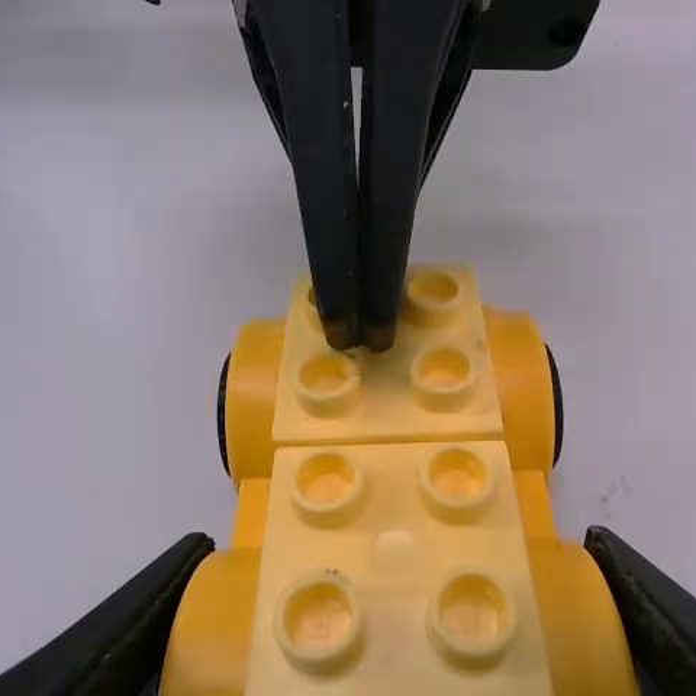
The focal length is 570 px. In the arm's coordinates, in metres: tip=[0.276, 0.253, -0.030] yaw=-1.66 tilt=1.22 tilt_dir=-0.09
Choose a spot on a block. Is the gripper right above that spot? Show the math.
Block: at (395, 579)
Where the gripper would land: (395, 563)
Gap right in the image: about 0.000 m
Gap up in the image: about -0.014 m
Image right, in the arm's axes = (cos(yaw), sin(yaw)) = (cos(-1.66), sin(-1.66)) = (-0.089, -0.996)
Image up, in the arm's axes = (-sin(yaw), cos(yaw)) = (0.996, -0.089)
Move = gap right * image right + gap up * image up = 0.000 * (-0.089, -0.996) + (-0.014) * (0.996, -0.089) = (-0.014, 0.001) m
Target = tip + move = (0.276, 0.253) + (-0.014, 0.001) = (0.262, 0.254) m
Length of the move = sqrt((-0.014)^2 + 0.001^2) = 0.014 m
Lined up (within 0.02 m)? 0.014 < 0.02, so yes
